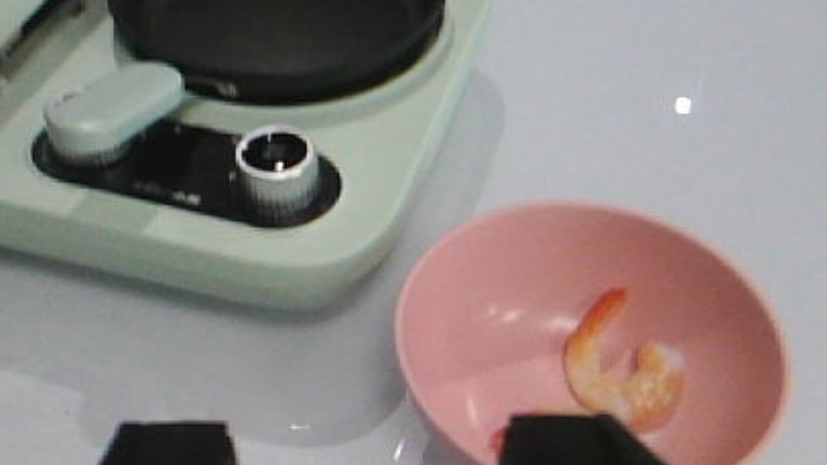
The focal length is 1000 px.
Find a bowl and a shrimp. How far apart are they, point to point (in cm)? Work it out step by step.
Bowl: pixel (494, 301), depth ≈ 39.6 cm
Shrimp: pixel (639, 399), depth ≈ 37.7 cm
Gap across the image ≈ 6.2 cm
Depth gap = 39.6 - 37.7 = 1.9 cm
Distance = √(gap across the image² + depth gap²) = √(6.2² + 1.9²) = 6.5 cm
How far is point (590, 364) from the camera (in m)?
0.390
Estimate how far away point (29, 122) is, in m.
0.433
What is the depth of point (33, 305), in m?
0.436
